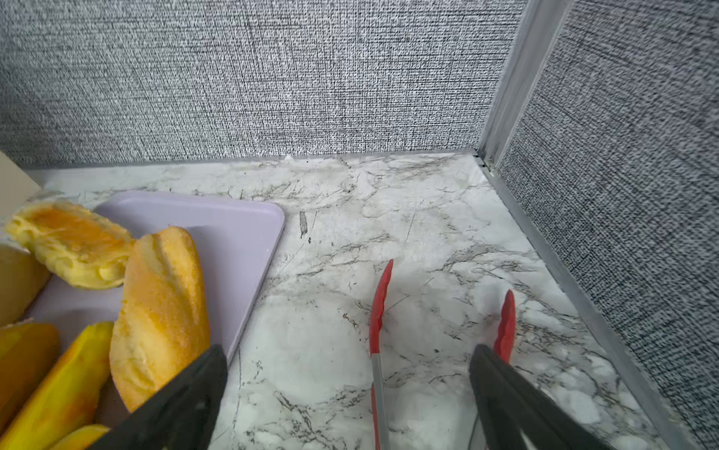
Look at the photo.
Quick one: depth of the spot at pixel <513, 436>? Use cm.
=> 7.8cm
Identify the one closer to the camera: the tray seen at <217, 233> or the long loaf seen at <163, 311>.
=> the long loaf
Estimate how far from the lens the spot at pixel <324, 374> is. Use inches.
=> 8.7in
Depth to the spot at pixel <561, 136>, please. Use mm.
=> 354mm
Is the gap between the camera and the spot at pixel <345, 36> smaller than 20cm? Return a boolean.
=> false
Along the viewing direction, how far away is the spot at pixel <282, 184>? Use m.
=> 0.399m
